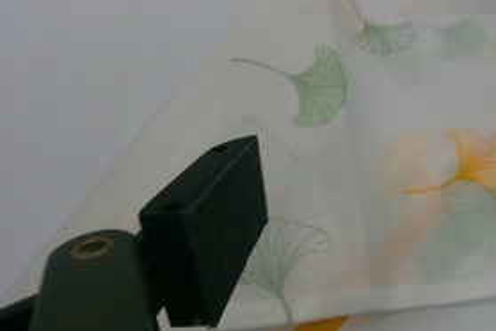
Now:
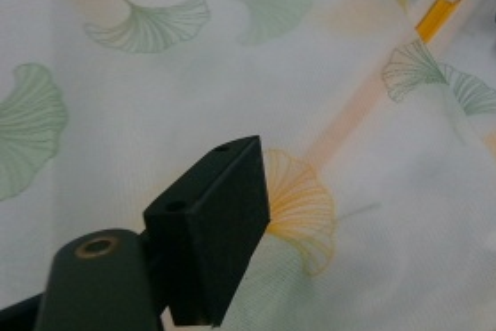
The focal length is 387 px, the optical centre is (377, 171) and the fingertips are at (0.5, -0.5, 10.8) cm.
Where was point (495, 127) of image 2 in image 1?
out of view
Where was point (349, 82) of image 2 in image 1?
out of view
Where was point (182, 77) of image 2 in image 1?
[401, 74]
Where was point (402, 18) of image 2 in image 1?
out of view
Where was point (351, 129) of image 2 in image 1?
out of view
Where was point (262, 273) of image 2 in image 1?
[468, 205]
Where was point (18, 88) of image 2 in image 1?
[318, 60]
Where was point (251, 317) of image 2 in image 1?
[462, 230]
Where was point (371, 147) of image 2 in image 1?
out of view
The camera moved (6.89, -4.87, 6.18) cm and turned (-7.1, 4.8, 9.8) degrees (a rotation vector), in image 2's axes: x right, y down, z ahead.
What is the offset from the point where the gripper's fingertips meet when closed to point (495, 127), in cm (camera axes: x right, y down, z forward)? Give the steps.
Match in image 1: out of view, so can't triangulate
Estimated depth ~ 17.6 cm
Right of the camera = (x - centre x) * depth / focal length = (495 - 377) * 17.6 / 387 = 5.4 cm
Down from the camera = (y - centre y) * depth / focal length = (127 - 171) * 17.6 / 387 = -2.0 cm
From the fingertips = (right, down, depth) - fingertips = (5.4, -2.0, 17.6) - (0.5, -0.5, 10.8) = (4.9, -1.5, 6.8) cm
Is that point where the fingertips would close? no
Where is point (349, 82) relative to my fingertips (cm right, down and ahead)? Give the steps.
Match in image 1: out of view, so can't triangulate
Estimated depth ~ 17.9 cm
Right of the camera = (x - centre x) * depth / focal length = (349 - 377) * 17.9 / 387 = -1.3 cm
Down from the camera = (y - centre y) * depth / focal length = (82 - 171) * 17.9 / 387 = -4.1 cm
From the fingertips = (right, down, depth) - fingertips = (-1.3, -4.1, 17.9) - (0.5, -0.5, 10.8) = (-1.8, -3.6, 7.1) cm
Is that point where the fingertips would close? no
